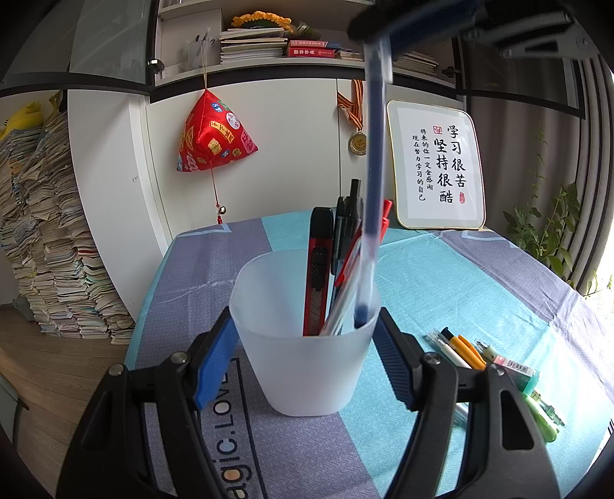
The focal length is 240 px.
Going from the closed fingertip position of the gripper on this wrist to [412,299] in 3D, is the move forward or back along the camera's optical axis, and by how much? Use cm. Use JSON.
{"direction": "forward", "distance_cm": 10.0}

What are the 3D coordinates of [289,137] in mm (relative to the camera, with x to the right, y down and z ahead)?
(-53, -299, 572)

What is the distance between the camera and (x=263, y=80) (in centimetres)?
48.2

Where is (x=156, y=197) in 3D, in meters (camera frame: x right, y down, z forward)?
(-0.427, -0.151, 0.548)

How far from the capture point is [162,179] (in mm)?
532

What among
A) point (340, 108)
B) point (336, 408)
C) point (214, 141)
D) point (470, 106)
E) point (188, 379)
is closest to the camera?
point (188, 379)

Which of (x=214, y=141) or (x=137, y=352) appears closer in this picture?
(x=137, y=352)

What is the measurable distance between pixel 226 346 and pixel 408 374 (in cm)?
7.7

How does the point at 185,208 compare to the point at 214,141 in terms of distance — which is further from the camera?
the point at 185,208

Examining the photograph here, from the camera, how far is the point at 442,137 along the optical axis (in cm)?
34.9

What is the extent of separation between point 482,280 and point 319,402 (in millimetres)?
257

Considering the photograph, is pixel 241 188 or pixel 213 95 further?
pixel 241 188

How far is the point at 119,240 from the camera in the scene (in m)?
0.510

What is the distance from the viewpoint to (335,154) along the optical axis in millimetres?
626

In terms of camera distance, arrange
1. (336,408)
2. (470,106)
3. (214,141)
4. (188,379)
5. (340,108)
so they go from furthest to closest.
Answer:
(470,106) > (340,108) > (214,141) > (336,408) > (188,379)

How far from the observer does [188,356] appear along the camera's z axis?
0.073 metres

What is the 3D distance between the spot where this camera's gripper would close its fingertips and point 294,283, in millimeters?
24

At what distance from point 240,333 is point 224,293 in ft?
0.558

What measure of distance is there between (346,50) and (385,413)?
885mm

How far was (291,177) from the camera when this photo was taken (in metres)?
0.628

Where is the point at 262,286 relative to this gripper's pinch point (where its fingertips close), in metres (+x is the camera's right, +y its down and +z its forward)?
(-0.028, -0.013, 0.008)

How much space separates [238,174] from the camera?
587 millimetres

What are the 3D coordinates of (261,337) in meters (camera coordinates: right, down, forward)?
(-0.019, 0.034, 0.087)

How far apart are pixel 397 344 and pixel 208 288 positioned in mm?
234

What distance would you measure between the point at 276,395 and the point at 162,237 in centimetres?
63.7

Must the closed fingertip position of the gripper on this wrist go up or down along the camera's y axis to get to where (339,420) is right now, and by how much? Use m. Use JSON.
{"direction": "down", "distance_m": 0.081}

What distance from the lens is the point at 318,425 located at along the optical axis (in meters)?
0.127
